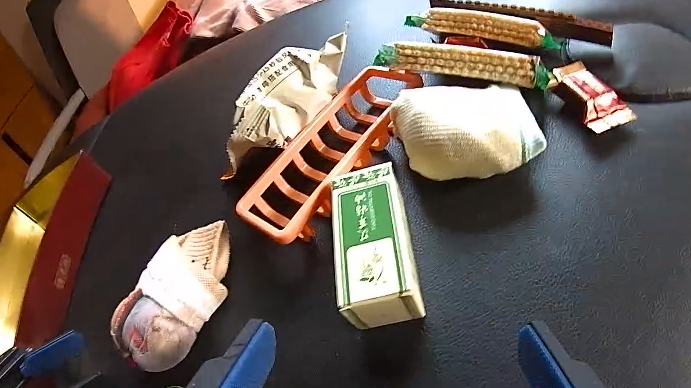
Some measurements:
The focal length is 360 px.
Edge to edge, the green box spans three centimetres.
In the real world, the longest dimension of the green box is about seven centimetres.
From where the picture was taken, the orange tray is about twenty centimetres away.
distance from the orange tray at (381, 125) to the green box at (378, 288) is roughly eleven centimetres
